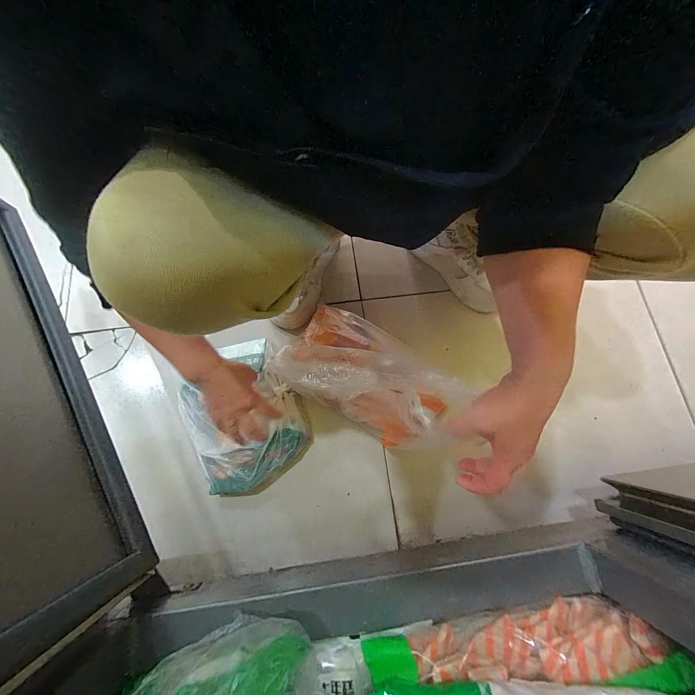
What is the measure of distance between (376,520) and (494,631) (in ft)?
0.722

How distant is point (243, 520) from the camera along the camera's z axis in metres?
0.510

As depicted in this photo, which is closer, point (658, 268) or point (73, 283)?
point (658, 268)

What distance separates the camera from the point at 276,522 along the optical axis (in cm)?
50.9

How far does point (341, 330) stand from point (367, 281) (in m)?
0.173

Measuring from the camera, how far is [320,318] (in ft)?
1.728

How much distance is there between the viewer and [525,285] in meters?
0.262

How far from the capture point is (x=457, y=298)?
609mm

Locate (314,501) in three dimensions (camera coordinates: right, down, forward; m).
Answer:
(-0.057, 0.271, 0.513)

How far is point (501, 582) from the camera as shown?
1.156ft

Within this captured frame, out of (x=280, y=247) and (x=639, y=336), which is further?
(x=639, y=336)

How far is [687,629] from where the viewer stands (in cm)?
27.8

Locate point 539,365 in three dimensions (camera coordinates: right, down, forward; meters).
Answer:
(0.162, 0.015, 0.246)

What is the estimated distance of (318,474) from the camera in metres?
0.526

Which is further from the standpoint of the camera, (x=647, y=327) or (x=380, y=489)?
(x=647, y=327)

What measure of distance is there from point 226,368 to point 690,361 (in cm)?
89.9

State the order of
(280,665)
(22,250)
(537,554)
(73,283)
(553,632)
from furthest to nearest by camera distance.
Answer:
(73,283) > (22,250) > (537,554) > (553,632) > (280,665)

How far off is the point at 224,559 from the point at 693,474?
905 millimetres

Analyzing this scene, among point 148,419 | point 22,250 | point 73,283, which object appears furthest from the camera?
point 73,283

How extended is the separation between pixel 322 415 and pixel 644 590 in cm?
44.8

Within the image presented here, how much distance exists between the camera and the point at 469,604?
343 mm

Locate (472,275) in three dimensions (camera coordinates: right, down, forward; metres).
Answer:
(0.244, -0.139, 0.569)

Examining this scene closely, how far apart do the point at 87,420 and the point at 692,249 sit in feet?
2.202
